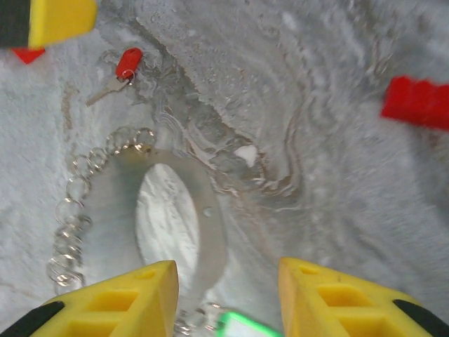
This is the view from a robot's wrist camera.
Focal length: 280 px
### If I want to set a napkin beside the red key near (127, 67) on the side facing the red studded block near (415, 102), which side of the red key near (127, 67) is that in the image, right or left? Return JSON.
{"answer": "right"}

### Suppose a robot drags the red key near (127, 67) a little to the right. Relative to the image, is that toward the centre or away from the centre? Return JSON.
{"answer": "toward the centre"}

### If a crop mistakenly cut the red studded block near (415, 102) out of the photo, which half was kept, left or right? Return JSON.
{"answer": "left"}

